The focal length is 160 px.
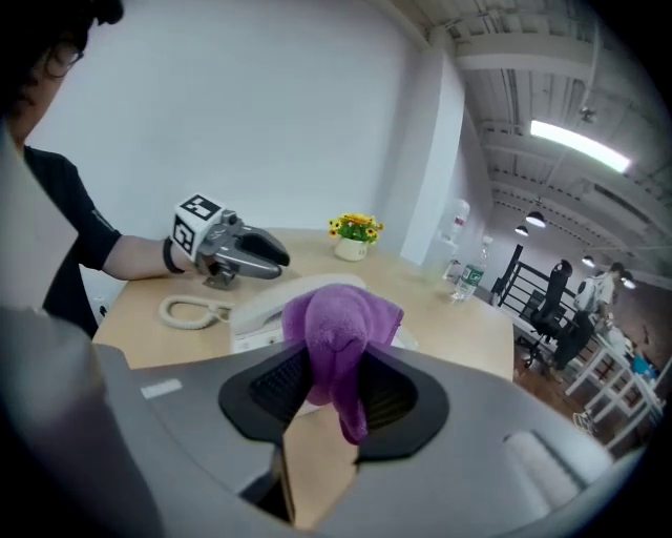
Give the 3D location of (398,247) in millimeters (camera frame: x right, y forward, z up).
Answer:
(471, 1168, 141)

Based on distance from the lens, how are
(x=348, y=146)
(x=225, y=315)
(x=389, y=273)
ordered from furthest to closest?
(x=348, y=146), (x=389, y=273), (x=225, y=315)

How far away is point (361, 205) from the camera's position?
1.081m

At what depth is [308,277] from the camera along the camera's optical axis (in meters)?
0.236

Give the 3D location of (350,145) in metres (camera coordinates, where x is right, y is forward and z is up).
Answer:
(0.079, 0.838, 0.742)

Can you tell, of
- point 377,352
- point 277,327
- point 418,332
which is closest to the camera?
point 377,352

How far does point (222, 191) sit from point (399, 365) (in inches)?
35.13

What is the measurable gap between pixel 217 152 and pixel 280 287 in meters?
0.787

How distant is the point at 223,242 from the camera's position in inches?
8.47

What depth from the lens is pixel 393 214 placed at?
3.858 feet

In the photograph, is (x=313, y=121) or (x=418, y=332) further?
(x=313, y=121)

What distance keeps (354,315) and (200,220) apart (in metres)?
0.253

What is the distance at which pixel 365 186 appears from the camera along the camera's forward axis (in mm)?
1031

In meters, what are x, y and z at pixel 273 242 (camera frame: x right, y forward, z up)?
(-0.111, 0.263, 0.041)

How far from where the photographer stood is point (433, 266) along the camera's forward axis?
0.528 metres

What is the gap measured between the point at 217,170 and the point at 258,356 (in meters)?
0.864

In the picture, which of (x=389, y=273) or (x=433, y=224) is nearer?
(x=389, y=273)

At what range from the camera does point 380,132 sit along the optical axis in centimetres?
89.3

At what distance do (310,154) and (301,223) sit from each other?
387mm

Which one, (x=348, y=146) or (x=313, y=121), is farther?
(x=348, y=146)

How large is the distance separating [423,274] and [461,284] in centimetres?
16.8

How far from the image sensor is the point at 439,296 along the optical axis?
0.456 metres

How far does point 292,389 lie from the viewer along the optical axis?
7.5cm
